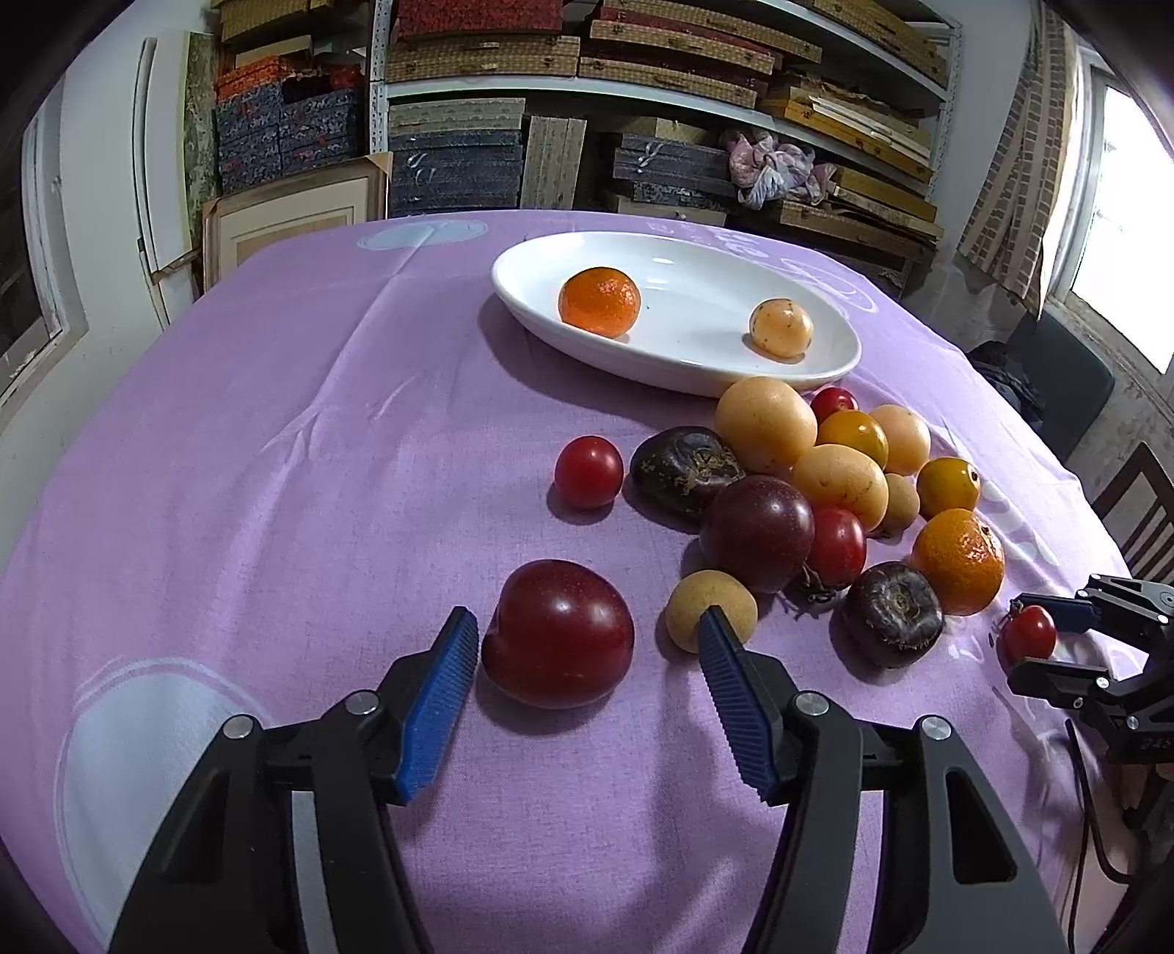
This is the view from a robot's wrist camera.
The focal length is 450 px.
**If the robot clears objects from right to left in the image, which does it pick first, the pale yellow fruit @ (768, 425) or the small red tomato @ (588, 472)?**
the pale yellow fruit

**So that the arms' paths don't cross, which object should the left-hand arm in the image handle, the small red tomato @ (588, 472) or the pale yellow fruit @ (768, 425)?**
the small red tomato

